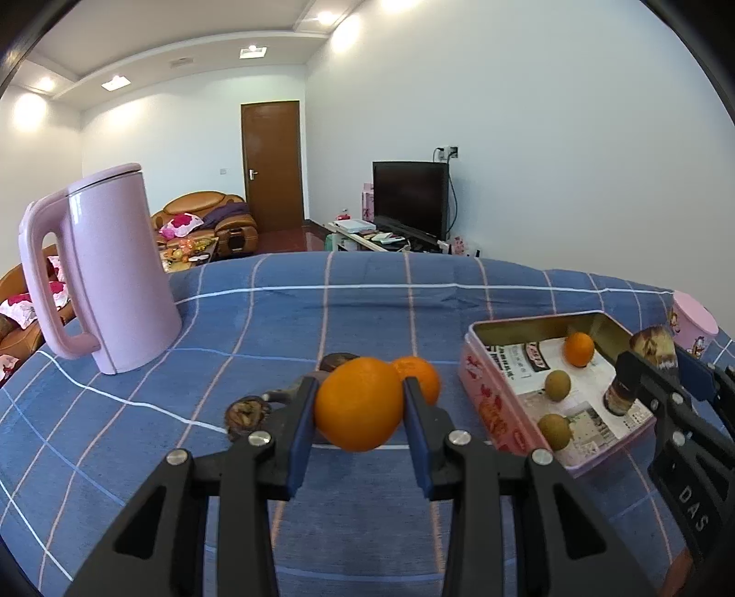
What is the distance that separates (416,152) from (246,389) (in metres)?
1.923

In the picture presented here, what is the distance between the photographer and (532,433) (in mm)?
128

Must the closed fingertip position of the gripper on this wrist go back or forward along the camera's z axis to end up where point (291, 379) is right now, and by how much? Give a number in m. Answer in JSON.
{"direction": "forward", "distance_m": 0.105}

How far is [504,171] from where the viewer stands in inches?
44.22

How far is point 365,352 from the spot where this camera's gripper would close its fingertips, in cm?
13.6

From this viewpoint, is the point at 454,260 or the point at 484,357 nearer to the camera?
the point at 484,357

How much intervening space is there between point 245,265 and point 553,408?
0.369 metres

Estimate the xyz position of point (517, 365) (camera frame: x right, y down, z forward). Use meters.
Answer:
(0.151, 0.049, 0.235)

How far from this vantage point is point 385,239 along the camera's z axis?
5.814 feet

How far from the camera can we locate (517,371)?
23.0cm

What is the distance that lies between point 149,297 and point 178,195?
4076mm

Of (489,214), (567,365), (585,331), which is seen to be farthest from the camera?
(489,214)

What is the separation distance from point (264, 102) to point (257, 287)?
4352 millimetres

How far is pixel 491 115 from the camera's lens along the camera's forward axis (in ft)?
3.439

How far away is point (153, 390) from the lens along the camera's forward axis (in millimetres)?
209

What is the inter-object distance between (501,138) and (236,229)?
2739mm

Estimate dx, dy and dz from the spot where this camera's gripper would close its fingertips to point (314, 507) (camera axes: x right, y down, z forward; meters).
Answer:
(-0.026, 0.079, 0.005)

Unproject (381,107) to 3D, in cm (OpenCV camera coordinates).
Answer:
(18.0, -168.0, 183.4)

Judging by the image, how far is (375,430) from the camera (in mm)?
95

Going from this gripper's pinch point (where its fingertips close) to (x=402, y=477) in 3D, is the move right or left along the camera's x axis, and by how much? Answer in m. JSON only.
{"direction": "right", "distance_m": 0.027}

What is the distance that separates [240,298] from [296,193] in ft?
13.649

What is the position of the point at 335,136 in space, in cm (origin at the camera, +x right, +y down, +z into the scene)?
(-27.4, -200.5, 271.6)

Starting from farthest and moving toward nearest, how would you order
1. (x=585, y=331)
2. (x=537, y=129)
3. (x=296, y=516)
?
(x=537, y=129)
(x=585, y=331)
(x=296, y=516)

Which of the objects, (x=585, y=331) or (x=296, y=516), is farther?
(x=585, y=331)

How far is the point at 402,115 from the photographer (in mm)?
1659

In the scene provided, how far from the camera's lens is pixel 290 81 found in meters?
3.088

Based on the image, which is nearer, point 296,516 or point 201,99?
point 296,516
